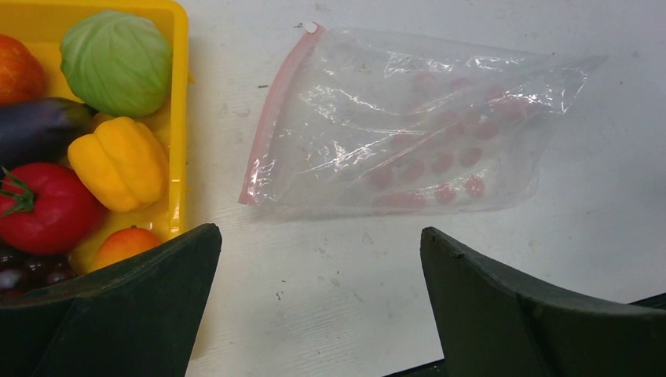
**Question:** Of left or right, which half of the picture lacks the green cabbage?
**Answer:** right

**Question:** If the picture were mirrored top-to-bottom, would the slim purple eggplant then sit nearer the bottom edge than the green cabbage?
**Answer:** no

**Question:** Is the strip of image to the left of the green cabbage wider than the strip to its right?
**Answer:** no

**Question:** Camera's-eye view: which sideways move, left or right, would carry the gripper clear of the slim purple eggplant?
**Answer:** right

